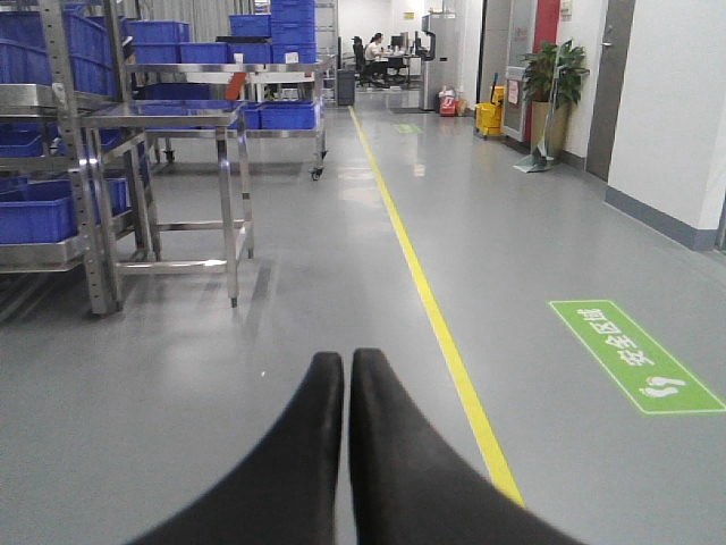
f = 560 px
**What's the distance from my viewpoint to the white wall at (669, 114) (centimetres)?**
The camera is 303.1 cm from the white wall at (669, 114).

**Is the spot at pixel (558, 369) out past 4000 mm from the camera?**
no

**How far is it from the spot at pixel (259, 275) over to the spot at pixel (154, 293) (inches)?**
Close to 18.1 in.

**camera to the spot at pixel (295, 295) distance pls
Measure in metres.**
Estimated at 2.374 m.

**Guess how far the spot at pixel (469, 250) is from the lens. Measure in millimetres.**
Roughly 2883 mm.

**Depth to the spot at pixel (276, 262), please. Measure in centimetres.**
Somewhere near 272.5 cm.

